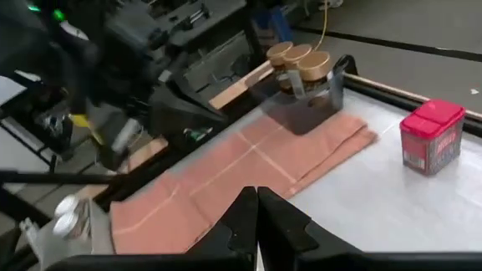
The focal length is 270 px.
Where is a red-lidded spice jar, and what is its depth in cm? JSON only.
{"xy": [431, 136], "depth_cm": 32.9}
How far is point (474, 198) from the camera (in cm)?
33.5
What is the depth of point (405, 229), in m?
0.344
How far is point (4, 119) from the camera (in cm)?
284.9
